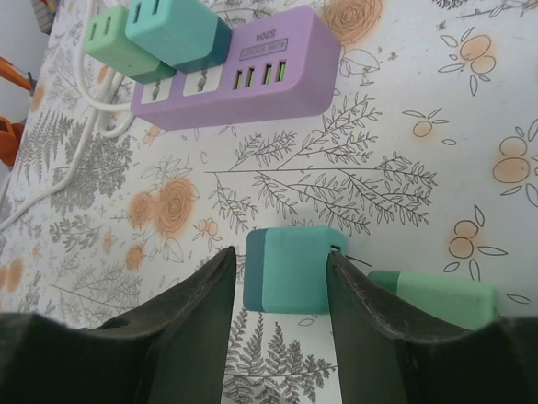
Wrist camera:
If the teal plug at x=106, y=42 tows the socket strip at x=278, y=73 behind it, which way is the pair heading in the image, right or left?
Left.
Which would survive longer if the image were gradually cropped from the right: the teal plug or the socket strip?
The teal plug.
